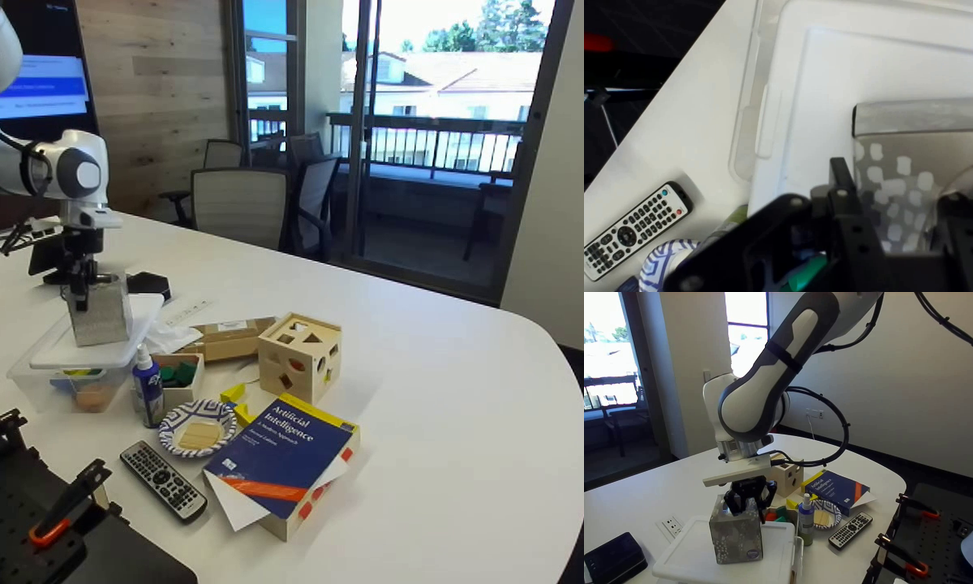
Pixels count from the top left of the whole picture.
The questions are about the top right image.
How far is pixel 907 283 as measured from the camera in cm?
8.3

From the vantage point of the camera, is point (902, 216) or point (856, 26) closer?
point (902, 216)

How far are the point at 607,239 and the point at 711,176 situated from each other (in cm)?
17.8

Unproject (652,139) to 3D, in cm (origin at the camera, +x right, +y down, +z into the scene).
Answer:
(-17.0, -0.9, 44.8)

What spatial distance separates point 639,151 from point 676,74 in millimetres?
121

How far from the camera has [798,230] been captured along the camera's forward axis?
115mm

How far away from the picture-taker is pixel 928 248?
0.088 metres

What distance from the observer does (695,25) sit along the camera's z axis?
50.67 inches

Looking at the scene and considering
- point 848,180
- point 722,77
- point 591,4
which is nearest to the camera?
point 848,180

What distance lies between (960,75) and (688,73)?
12.42 inches

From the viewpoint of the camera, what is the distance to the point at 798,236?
0.389ft

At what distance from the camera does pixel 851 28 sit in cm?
23.4

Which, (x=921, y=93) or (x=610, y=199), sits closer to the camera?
(x=921, y=93)

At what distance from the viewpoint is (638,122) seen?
17.74 inches

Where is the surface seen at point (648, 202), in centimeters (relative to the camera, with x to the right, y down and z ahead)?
(-17.2, 7.5, 44.1)

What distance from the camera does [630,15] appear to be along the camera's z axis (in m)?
1.343

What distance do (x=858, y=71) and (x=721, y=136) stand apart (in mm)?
229
